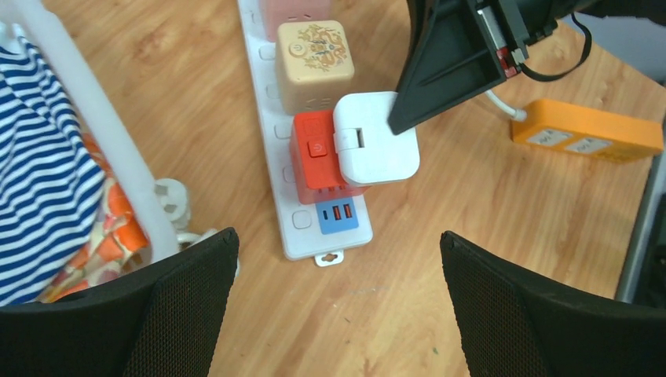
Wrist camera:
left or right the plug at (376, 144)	right
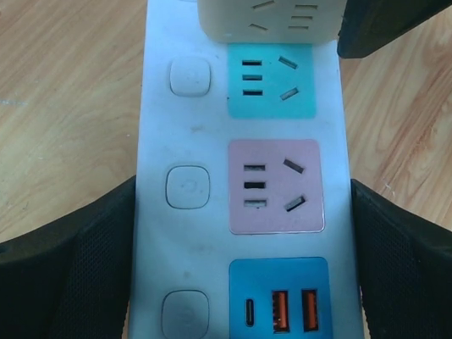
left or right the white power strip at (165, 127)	left
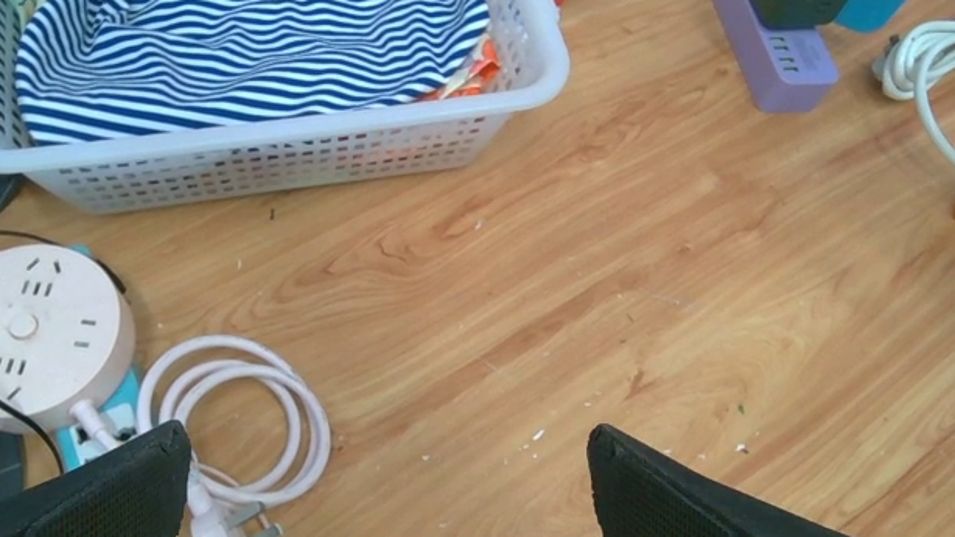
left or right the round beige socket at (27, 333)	left
